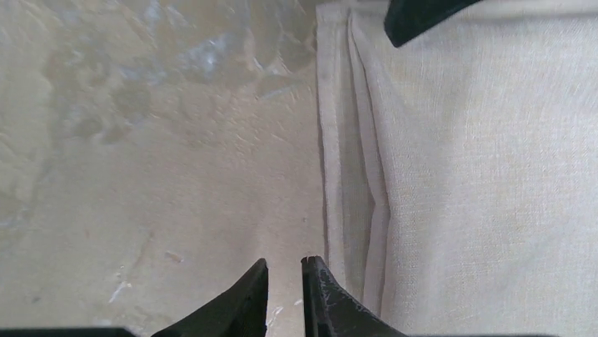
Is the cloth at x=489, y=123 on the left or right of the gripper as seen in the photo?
It's right for the cloth at x=489, y=123.
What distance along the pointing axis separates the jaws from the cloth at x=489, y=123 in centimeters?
Close to 8.7 centimetres.
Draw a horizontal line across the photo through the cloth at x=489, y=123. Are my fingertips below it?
Yes.
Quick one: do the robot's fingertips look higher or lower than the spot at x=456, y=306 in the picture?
In the picture, the robot's fingertips appear higher than the spot at x=456, y=306.
